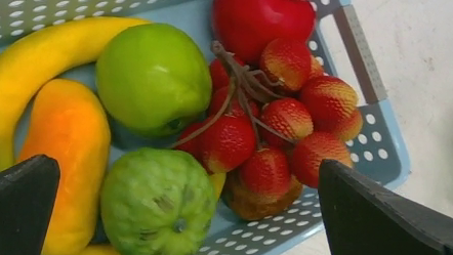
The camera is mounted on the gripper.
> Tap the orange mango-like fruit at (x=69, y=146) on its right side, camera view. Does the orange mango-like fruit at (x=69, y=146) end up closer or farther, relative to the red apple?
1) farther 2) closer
1)
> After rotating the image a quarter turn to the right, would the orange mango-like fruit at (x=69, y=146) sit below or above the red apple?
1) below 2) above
2)
